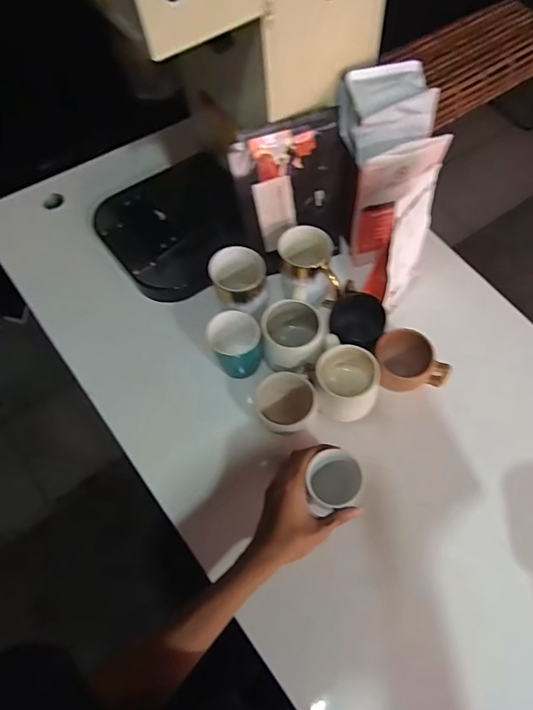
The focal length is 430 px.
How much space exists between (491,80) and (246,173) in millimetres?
1650

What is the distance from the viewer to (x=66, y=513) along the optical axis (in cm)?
138.6

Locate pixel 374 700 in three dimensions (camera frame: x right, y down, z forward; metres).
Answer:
(0.119, 0.384, 0.417)

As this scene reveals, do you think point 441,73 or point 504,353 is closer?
point 504,353

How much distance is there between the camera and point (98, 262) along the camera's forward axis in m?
0.679

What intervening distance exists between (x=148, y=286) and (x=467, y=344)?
49.6 centimetres

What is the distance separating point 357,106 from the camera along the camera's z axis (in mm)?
553

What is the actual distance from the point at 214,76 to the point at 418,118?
255 mm

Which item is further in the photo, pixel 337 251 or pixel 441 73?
pixel 441 73

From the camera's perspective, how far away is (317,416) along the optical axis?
0.544 m

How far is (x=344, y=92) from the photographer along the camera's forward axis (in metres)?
0.581

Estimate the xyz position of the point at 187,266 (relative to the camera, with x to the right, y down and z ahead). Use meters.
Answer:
(-0.107, -0.119, 0.674)

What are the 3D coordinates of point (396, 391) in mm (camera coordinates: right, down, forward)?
(180, 52, 570)

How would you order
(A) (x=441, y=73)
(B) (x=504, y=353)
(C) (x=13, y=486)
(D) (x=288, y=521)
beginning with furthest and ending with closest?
(A) (x=441, y=73) → (C) (x=13, y=486) → (B) (x=504, y=353) → (D) (x=288, y=521)

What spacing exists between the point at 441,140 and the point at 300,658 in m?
0.630

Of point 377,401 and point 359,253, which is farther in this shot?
point 359,253

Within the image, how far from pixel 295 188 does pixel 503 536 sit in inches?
20.59

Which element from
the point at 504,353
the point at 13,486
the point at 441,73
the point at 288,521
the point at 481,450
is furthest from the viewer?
the point at 441,73

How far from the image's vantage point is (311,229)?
0.593 meters

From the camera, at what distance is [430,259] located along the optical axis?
26.91 inches

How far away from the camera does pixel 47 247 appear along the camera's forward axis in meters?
0.786

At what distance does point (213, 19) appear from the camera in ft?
1.473

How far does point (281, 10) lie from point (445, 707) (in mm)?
741
